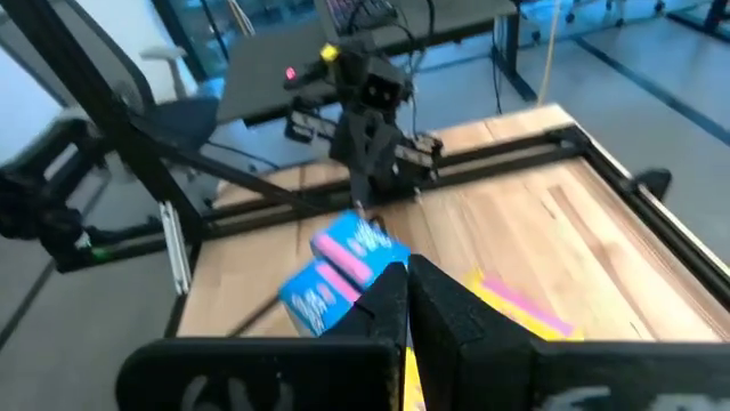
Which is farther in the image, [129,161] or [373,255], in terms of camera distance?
[129,161]

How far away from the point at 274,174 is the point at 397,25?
490 mm

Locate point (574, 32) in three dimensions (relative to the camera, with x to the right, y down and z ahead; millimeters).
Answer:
(1669, -1429, 3032)

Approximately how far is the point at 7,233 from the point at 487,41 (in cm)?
327.8

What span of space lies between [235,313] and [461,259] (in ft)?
1.175

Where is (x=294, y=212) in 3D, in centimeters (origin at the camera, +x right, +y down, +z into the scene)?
(-14.5, 1.4, 69.4)

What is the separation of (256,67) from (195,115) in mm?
789

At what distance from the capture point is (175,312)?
1.956 feet

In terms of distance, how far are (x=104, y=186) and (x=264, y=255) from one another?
267.5cm

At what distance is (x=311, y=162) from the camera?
2.703ft

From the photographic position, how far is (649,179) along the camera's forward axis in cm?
57.0

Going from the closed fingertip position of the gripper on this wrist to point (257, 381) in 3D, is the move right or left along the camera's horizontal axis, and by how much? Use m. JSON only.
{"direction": "left", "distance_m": 0.022}

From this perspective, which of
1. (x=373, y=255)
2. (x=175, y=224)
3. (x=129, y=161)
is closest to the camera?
(x=373, y=255)

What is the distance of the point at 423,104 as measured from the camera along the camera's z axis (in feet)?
8.547

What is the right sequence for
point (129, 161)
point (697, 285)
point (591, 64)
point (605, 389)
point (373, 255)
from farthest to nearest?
point (591, 64) → point (129, 161) → point (697, 285) → point (373, 255) → point (605, 389)

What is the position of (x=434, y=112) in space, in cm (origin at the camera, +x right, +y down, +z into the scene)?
(41.8, -63.0, 250.7)

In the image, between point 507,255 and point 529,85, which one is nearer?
point 507,255

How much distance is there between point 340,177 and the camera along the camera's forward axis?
2.511 ft

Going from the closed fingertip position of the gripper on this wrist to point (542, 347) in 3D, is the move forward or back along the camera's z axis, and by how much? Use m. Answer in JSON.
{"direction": "back", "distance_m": 0.073}

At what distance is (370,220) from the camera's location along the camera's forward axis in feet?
2.167

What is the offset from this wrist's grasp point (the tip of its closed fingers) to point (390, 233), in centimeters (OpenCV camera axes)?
(2.1, 2.9, 52.0)

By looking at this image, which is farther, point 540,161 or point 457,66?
point 457,66

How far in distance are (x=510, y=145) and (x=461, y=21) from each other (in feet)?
1.278

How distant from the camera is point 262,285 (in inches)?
23.65

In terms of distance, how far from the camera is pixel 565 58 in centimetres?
276.5

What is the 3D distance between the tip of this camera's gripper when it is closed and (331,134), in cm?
34.6

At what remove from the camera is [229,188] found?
0.789m
